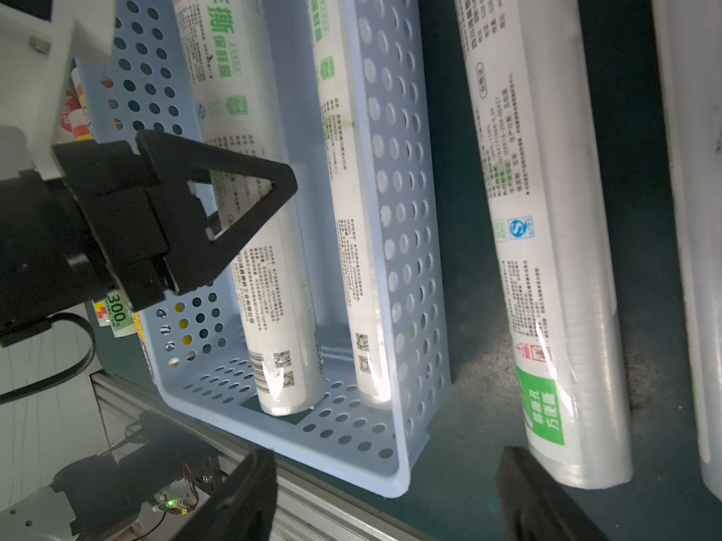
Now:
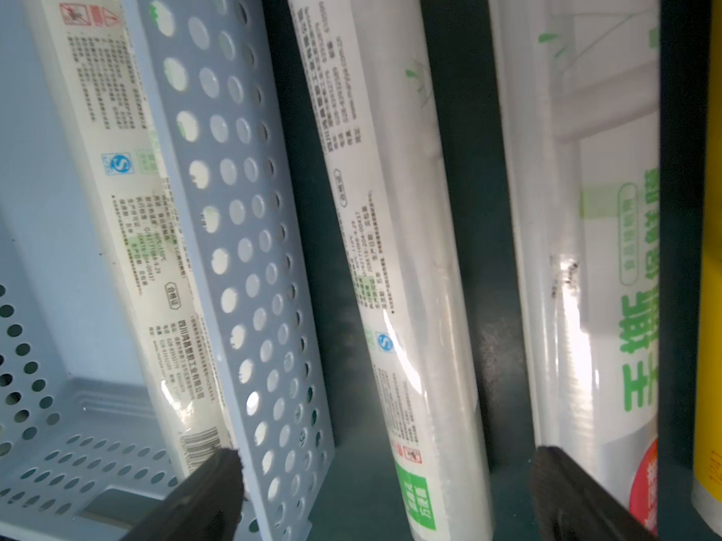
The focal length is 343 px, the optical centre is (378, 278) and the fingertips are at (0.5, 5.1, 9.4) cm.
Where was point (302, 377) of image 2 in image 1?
[426, 291]
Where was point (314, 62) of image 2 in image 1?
out of view
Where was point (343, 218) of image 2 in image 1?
[481, 111]
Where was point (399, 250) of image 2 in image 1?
[537, 128]
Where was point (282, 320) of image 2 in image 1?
[416, 226]
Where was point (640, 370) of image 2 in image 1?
out of view
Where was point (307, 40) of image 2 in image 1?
out of view
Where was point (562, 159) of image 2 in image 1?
out of view
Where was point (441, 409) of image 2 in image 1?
[575, 301]
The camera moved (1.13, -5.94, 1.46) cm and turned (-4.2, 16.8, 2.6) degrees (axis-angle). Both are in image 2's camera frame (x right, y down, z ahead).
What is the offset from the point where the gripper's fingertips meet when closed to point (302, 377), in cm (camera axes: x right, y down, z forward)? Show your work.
Same point in image 1: (426, 291)
Lens distortion: small
Without the rotation = (426, 291) rotated by (4.2, -16.8, -2.6) degrees = (325, 266)
Parallax in y = 266 - 377 = -111 px
Pixels from centre = 266 - 278 = -12 px
Depth = (focal length * move down - pixels from centre * move ahead) / parallax = (343 * (-5.94) - (-12) * 1.46) / (-111) = (-2037.42 - (-17.52)) / (-111) = -2019.9 / (-111) = 18.2 cm
Right of the camera ≈ -4.1 cm
Down from the camera ≈ 5.0 cm
From the fingertips = (right, down, depth) - fingertips = (-4.1, 5.0, 18.2) - (0.5, 5.1, 9.4) = (-4.6, -0.1, 8.8) cm
Would closing now pinch that exact spot? no
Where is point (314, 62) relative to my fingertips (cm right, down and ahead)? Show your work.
Same point in image 1: out of view, so can't triangulate
Depth ≈ 12.3 cm
Right of the camera ≈ -2.3 cm
Down from the camera ≈ -7.2 cm
From the fingertips = (right, down, depth) - fingertips = (-2.3, -7.2, 12.3) - (0.5, 5.1, 9.4) = (-2.8, -12.3, 2.9) cm
Would closing now pinch that exact spot? no
